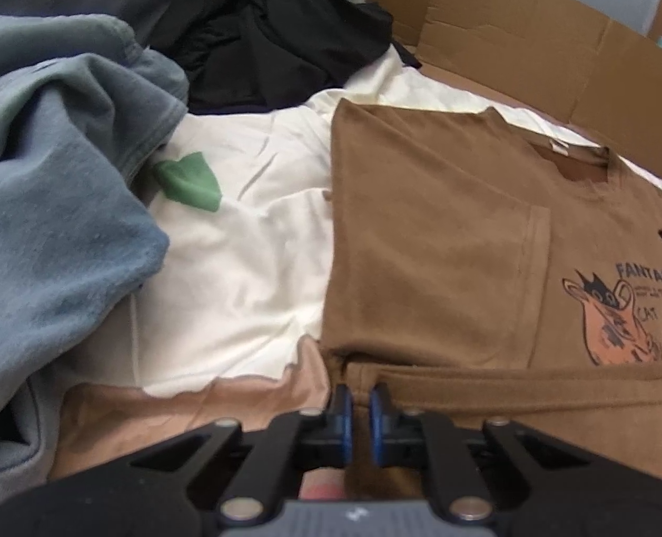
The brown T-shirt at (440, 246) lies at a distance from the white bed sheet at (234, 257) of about 123 millimeters.
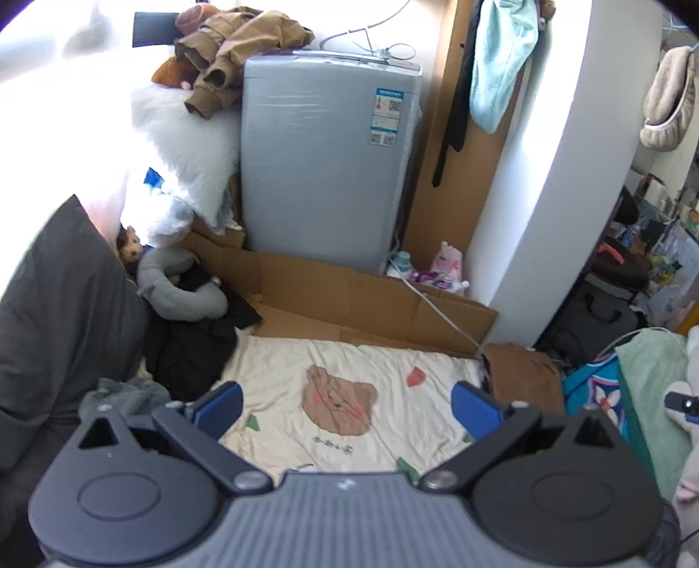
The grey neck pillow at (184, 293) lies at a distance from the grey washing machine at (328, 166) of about 468 millimeters.
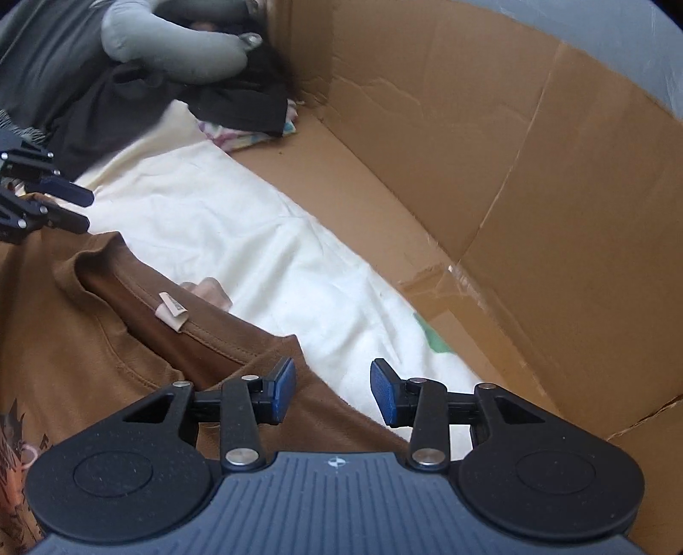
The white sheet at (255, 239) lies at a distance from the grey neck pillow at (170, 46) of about 309 millimeters.
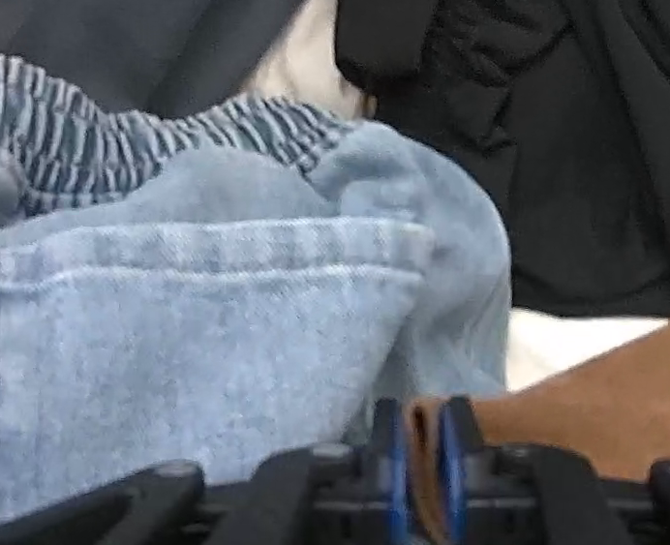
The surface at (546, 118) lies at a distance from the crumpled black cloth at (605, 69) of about 32 millimeters.
